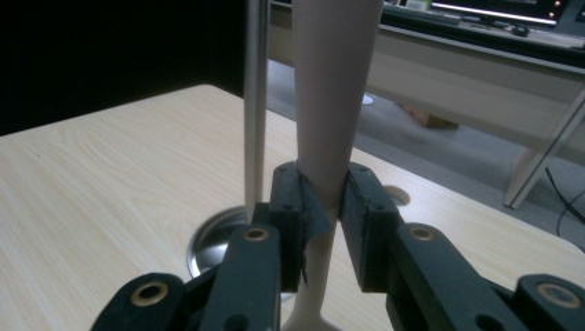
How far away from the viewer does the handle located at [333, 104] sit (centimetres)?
7.6

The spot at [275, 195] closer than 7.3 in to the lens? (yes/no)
Yes

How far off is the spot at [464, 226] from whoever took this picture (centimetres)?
42.5

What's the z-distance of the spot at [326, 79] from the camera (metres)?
0.072

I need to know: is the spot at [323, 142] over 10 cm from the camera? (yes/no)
No

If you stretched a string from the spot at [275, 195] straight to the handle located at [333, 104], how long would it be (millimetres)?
29

